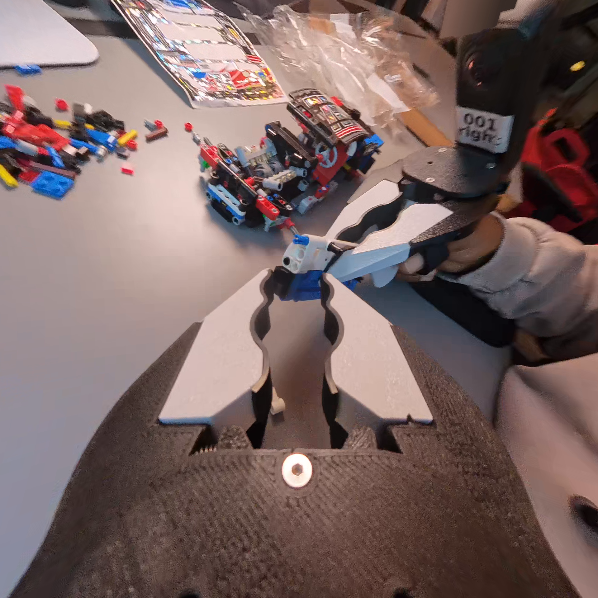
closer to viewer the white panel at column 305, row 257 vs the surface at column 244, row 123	white panel at column 305, row 257
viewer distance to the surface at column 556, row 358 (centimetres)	29
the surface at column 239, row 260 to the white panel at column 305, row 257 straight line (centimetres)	8
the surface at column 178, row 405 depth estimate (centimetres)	7
